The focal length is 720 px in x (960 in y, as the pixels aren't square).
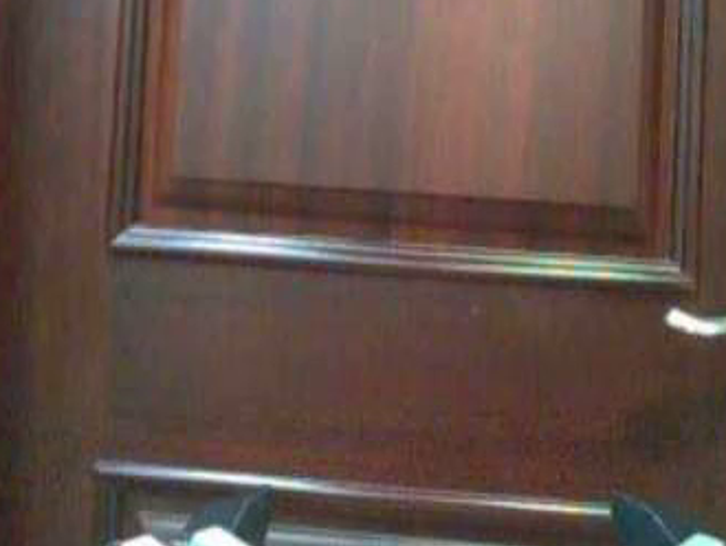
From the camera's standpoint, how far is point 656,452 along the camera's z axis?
50.6 cm

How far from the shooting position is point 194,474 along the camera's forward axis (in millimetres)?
544

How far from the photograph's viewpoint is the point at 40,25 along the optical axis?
1.872 ft

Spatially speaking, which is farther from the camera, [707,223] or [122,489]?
[122,489]

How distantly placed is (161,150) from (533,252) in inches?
11.34

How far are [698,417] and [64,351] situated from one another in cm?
47.5

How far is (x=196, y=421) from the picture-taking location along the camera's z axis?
546mm

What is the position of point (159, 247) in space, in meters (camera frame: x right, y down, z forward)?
(-0.153, -0.014, 0.553)

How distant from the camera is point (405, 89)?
539mm

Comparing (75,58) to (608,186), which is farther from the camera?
(75,58)

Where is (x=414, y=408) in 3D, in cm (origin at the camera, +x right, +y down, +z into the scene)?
(4.0, 7.5, 52.7)

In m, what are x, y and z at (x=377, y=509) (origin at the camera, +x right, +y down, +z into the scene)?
(0.012, 0.131, 0.528)

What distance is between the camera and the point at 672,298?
50.8 centimetres

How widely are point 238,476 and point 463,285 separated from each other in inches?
7.79

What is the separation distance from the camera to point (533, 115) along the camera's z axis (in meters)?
0.527

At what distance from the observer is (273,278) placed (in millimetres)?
543

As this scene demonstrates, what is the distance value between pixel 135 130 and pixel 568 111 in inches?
12.99

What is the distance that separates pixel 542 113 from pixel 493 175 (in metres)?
0.050

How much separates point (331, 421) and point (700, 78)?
33.4 cm

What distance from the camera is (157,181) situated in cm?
55.7
